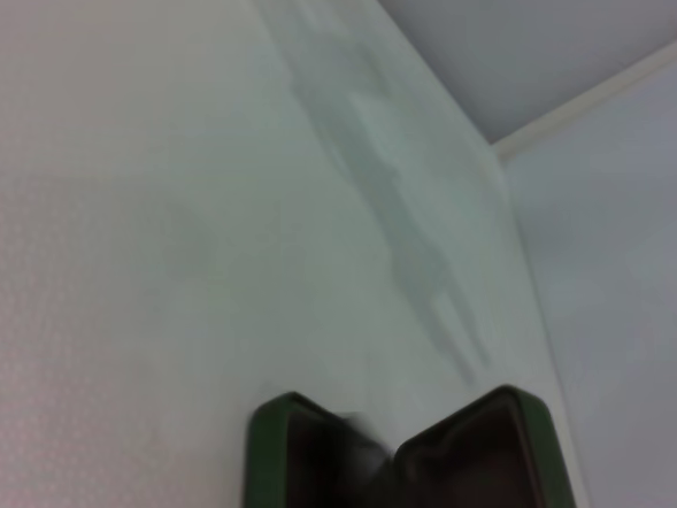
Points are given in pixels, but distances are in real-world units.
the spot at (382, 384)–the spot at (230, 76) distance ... 14.9 cm
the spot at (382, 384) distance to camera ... 29.8 cm
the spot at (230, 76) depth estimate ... 30.5 cm
